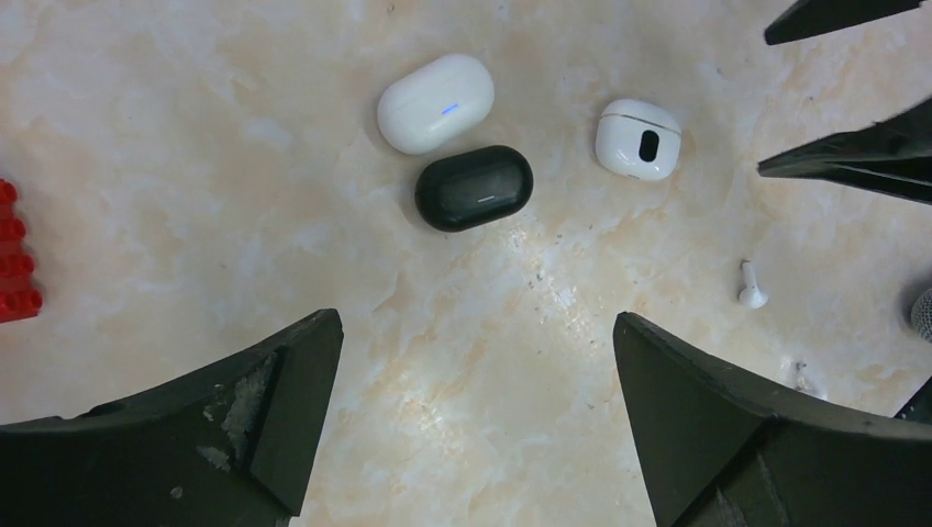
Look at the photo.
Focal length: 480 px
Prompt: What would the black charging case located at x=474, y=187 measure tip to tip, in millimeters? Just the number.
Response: 66

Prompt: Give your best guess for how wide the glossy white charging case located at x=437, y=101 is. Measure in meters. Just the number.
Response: 0.038

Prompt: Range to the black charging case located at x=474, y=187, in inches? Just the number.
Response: 9.9

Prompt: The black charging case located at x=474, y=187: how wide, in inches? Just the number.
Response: 1.5

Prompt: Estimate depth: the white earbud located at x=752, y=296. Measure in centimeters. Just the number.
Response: 31.9

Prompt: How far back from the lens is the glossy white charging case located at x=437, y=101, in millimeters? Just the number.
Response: 245

